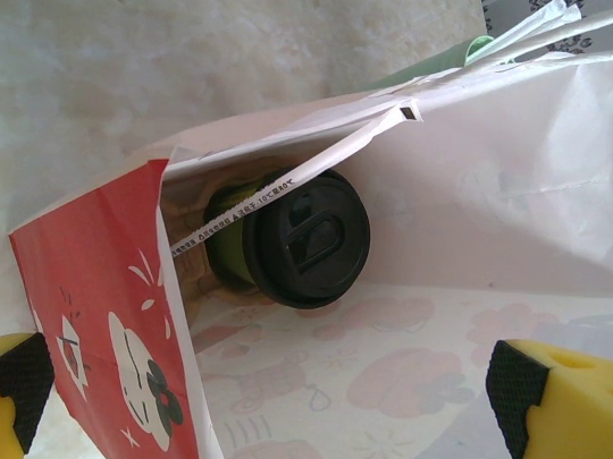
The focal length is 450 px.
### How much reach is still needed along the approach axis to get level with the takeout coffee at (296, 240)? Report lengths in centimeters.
~14.9 centimeters.

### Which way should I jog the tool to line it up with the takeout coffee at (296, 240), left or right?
Right.

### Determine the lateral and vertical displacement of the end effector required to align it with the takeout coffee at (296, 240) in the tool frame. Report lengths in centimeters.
Right 1.6 centimeters / down 6.2 centimeters.

